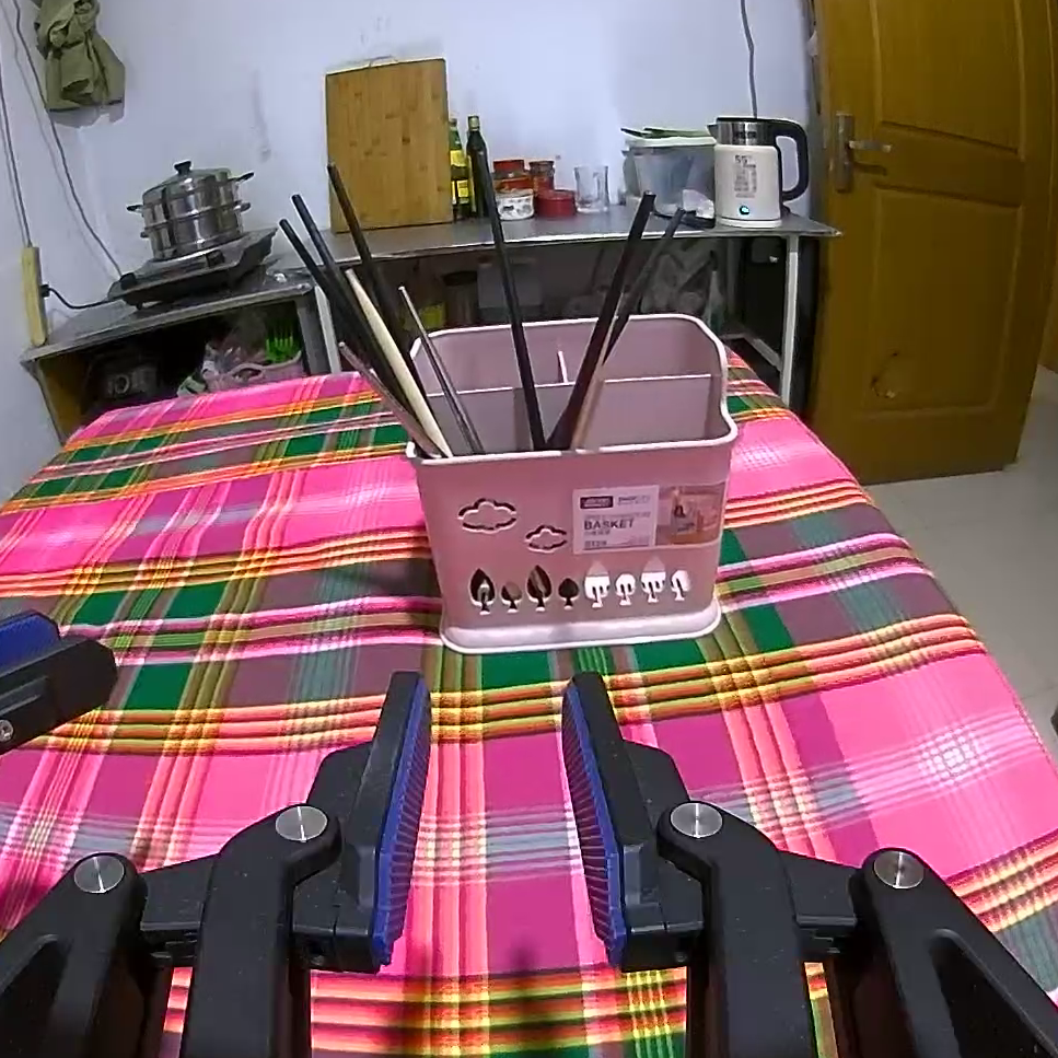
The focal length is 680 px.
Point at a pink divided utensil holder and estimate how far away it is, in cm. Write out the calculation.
Location: (594, 545)
Edge pixels: (420, 494), (729, 472)
Size in pixels = √((729 − 420)² + (494 − 472)²) = 310 px
Actual size ≈ 13.7 cm
Distance from the camera = focal length × actual size ÷ size in pixels = 680 × 13.7 ÷ 310 = 30.1 cm
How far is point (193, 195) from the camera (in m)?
1.26
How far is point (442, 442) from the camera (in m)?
0.30
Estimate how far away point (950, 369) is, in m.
1.47
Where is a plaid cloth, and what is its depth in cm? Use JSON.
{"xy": [242, 545], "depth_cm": 44.4}
